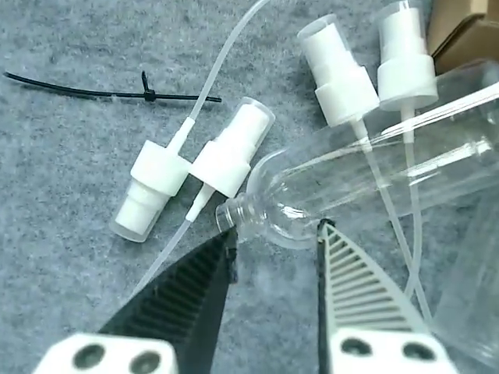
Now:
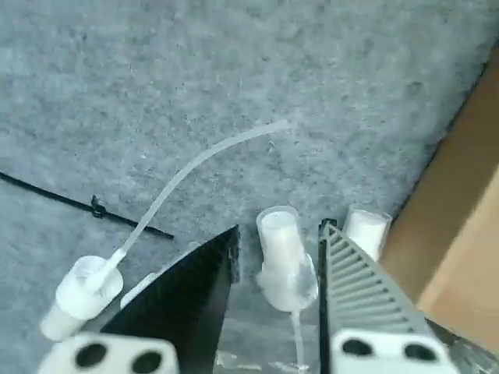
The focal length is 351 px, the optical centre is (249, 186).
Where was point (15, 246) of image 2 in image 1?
[77, 156]
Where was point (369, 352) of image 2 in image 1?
on the gripper
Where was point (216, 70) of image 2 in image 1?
out of view
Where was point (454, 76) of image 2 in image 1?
out of view
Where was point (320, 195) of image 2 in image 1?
[350, 27]
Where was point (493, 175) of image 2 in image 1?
out of view
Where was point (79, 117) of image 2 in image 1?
[123, 23]
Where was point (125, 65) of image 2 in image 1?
out of view
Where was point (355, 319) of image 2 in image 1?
on the gripper
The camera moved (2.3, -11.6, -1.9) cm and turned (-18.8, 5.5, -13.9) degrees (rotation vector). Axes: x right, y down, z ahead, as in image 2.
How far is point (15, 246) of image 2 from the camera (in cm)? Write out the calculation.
Match in image 1: (77, 156)
Lens distortion: small
Without the rotation = (77, 156) rotated by (18.8, -5.5, 13.9) degrees = (40, -27)
Parallax in y = -27 - 246 = -273 px
Pixels from centre = -27 - 186 = -213 px
Depth = (focal length * move down - pixels from centre * move ahead) / parallax = (351 * (-11.6) - (-213) * (-1.9)) / (-273) = (-4071.6 - 404.7) / (-273) = -4476.3 / (-273) = 16.4 cm
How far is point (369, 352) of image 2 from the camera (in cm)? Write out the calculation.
Match in image 1: it moves with the camera, so can't triangulate
Depth by eye ~ 7.6 cm
